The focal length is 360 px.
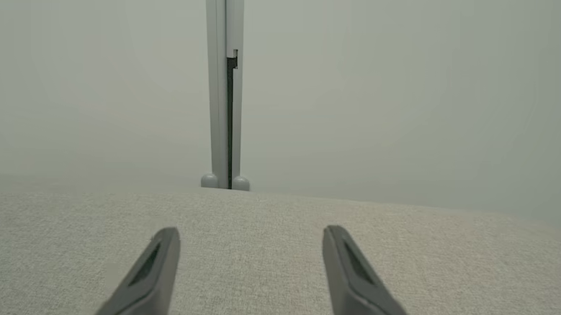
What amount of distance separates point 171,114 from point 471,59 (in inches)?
22.82

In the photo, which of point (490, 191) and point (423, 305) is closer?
point (423, 305)

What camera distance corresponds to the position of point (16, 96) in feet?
2.375

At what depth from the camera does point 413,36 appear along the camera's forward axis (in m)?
0.666

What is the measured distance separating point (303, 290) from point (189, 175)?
1.867ft

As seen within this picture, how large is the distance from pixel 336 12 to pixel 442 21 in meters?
0.183

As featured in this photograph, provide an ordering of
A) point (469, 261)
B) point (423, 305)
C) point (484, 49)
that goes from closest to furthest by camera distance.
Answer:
point (423, 305)
point (469, 261)
point (484, 49)

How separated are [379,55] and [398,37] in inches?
1.65

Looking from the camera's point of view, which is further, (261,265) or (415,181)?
(415,181)

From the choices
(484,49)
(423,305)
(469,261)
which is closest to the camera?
(423,305)

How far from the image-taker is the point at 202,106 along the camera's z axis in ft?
2.396

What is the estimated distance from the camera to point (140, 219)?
34.9 centimetres

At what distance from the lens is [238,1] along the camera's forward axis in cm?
64.7

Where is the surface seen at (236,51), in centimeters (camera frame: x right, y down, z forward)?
(-8.6, -20.2, 68.5)

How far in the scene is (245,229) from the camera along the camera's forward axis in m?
0.352

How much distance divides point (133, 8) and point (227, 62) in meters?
0.202

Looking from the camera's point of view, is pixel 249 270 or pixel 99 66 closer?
pixel 249 270

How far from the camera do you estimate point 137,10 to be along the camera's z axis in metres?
0.656

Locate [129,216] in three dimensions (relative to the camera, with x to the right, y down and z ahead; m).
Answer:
(-0.157, 0.061, 0.353)

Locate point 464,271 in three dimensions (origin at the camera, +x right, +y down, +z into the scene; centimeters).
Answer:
(16.3, 10.3, 33.2)

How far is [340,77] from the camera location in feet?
2.288

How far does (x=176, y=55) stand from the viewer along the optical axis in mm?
688

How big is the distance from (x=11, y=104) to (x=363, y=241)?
2.622 feet
